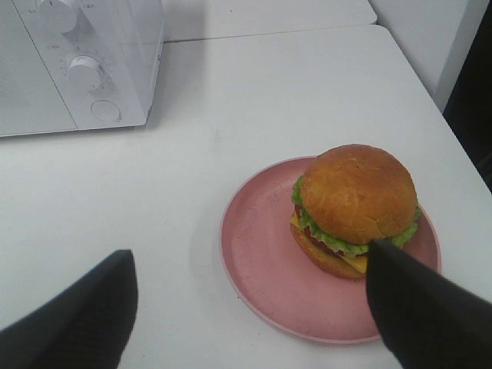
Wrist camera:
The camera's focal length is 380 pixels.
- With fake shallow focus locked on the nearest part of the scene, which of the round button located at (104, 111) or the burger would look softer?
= the round button
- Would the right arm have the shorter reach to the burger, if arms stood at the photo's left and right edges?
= yes
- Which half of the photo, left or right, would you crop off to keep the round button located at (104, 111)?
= right
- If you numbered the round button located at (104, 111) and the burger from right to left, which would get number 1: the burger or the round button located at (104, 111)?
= the burger
